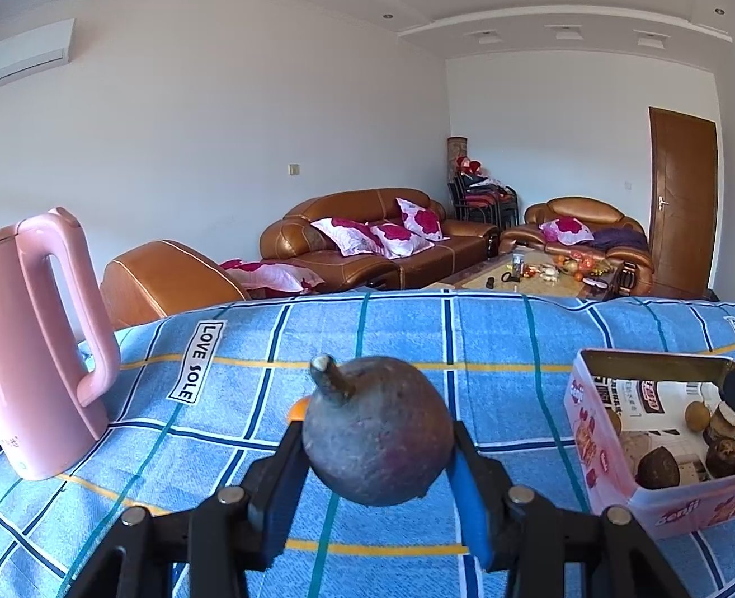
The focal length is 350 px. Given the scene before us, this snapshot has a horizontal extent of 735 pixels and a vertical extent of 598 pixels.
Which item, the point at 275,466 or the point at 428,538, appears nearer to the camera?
the point at 275,466

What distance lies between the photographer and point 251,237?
7.772ft

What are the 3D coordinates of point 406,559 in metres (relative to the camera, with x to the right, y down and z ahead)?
(0.019, 0.129, 0.135)

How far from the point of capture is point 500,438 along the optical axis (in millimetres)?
215

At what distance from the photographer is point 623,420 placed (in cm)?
20.3

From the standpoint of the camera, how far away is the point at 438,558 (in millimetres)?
133

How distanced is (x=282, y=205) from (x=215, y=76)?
1166mm

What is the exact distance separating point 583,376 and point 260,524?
22.8cm

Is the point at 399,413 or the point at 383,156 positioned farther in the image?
the point at 383,156

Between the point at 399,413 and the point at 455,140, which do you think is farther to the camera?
the point at 455,140

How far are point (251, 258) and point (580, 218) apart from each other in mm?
3145

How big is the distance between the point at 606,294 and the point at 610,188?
2.56m

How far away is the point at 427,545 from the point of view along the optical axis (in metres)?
0.14

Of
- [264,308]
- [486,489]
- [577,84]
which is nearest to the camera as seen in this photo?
[486,489]

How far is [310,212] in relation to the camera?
2.47 m

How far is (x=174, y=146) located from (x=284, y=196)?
953 millimetres

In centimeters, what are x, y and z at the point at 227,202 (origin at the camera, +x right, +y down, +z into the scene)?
(-95.9, -68.5, 217.6)

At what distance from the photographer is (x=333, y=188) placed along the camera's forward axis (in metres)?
2.84

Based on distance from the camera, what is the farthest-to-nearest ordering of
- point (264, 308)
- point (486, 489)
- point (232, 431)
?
1. point (264, 308)
2. point (232, 431)
3. point (486, 489)

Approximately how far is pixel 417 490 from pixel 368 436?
0.078 ft

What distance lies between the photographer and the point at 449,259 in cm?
252.5

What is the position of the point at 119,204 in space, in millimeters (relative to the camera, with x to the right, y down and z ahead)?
(-1474, -618, 1609)

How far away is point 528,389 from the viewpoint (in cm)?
25.5
